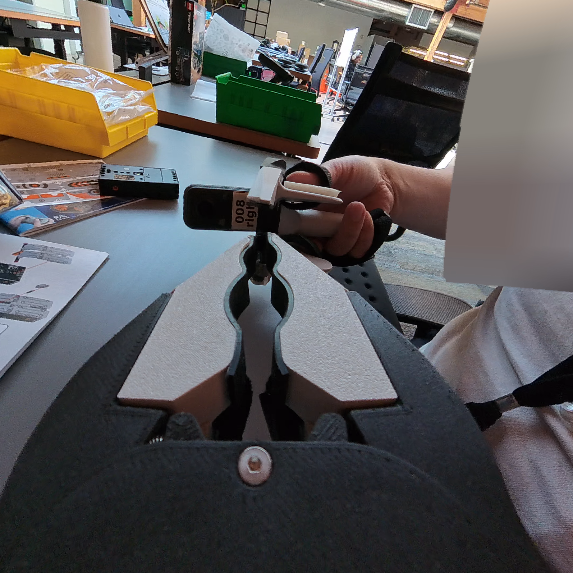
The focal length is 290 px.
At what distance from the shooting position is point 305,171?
22.3cm

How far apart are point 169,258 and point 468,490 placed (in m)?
0.32

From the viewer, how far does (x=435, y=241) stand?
2.42 meters

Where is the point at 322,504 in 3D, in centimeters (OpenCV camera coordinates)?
(0.5, 3.4, 4.9)

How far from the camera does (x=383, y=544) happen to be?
0.05 metres

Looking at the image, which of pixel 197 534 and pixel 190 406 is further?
pixel 190 406

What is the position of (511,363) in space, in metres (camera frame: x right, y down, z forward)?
(0.178, 0.059, 0.255)

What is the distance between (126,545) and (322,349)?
0.05 metres

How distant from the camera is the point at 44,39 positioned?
2.76m

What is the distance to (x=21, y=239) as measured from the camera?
27.3 cm

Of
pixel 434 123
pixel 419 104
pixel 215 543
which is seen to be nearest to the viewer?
pixel 215 543

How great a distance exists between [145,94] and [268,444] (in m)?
0.69

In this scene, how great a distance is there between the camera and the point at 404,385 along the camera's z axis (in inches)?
2.82

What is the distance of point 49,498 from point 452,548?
0.06m

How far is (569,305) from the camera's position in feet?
0.73

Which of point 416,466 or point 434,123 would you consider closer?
point 416,466

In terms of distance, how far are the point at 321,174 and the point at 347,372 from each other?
18.6 cm

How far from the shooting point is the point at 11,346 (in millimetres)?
193

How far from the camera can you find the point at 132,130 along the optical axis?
0.50 meters

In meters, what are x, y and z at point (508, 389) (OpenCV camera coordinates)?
(0.171, 0.077, 0.250)

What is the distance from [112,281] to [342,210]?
228mm

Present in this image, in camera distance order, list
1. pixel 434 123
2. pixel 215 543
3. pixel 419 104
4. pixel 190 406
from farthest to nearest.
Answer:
pixel 434 123 > pixel 419 104 > pixel 190 406 > pixel 215 543

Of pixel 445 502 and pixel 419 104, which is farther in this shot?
pixel 419 104
